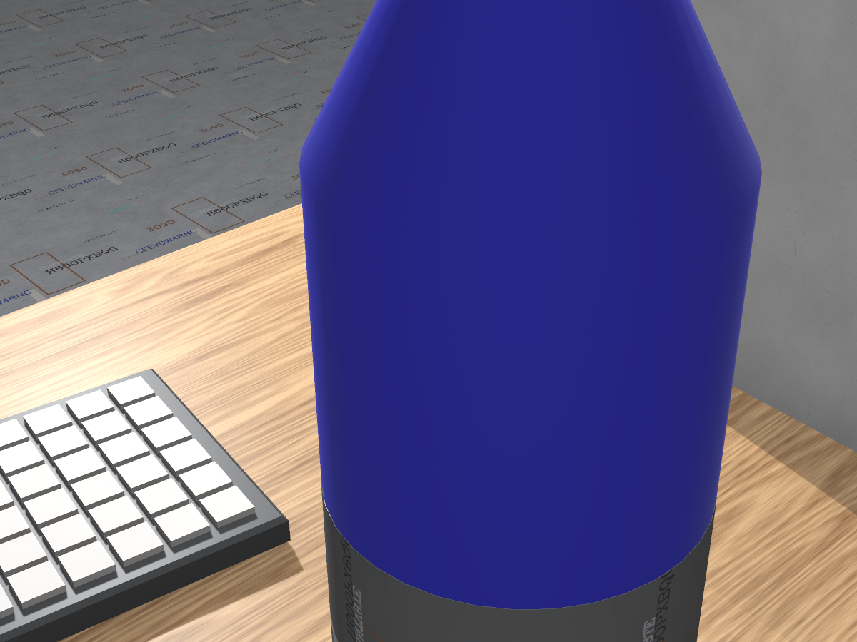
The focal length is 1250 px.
Query: The surface at column 598, row 476 is how far from the camera? A rough figure will do.
Result: 23 cm
Query: How much farther from the camera is the surface at column 635, row 500 than the surface at column 534, row 181? A rough figure will do.
Result: 3 cm
Query: Does the gap between the lens and the surface at column 784, row 118 exceed 40 cm? (yes/no)
Result: yes
Query: Measure the surface at column 635, row 500 to the surface at column 128, row 49, straight line. A rough figure will do.
Result: 356 cm
Query: What distance is the surface at column 281, row 368 from the camera at? A rough figure will do.
Result: 60 cm
